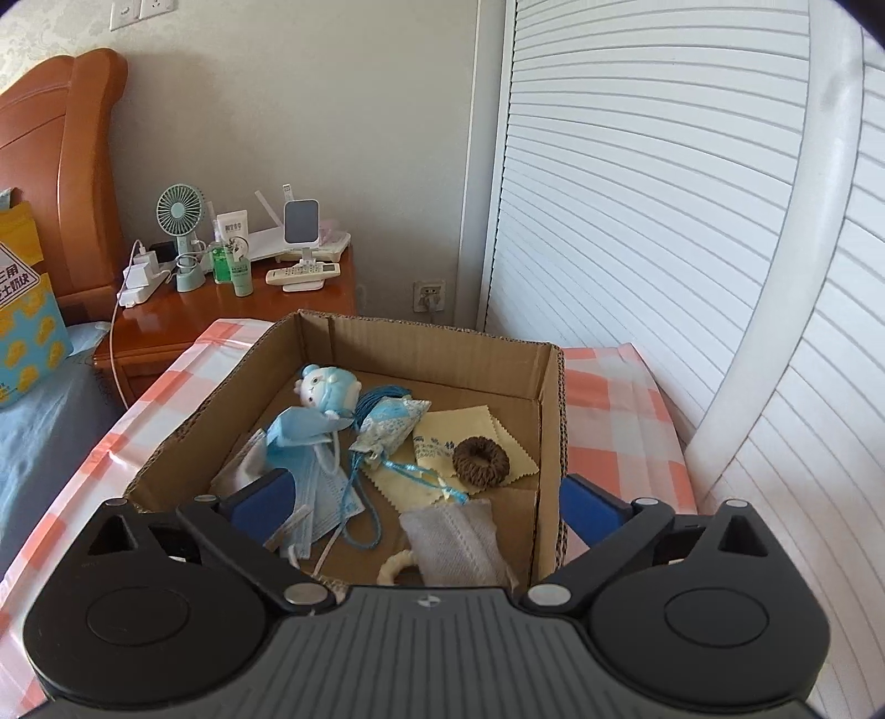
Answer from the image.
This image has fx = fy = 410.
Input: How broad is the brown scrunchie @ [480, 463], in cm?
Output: 4.3
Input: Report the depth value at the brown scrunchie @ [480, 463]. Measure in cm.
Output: 30.5
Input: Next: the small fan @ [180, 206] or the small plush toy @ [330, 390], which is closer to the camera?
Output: small plush toy
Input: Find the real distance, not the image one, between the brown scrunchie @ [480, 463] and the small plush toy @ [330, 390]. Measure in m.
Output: 0.129
